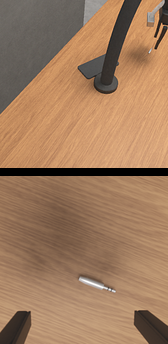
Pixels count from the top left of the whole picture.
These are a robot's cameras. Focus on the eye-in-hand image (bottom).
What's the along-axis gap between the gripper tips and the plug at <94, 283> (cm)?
5.9 cm
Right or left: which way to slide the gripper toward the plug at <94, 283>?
Right
